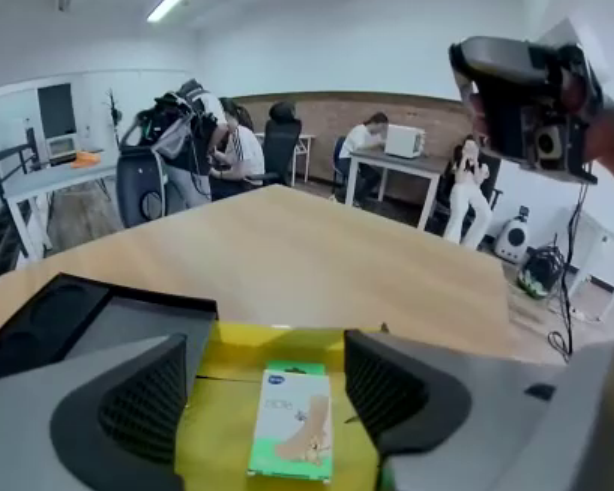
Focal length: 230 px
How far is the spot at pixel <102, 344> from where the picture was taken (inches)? The spot at pixel <102, 344> sits about 6.5 in away.
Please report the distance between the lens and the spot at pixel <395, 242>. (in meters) It's 0.579 m away.
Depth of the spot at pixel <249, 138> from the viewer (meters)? Its depth is about 1.447 m.
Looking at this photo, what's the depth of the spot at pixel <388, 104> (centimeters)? Close to 264.8 cm.
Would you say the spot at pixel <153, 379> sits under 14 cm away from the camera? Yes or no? yes
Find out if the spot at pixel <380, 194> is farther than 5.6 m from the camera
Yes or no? no
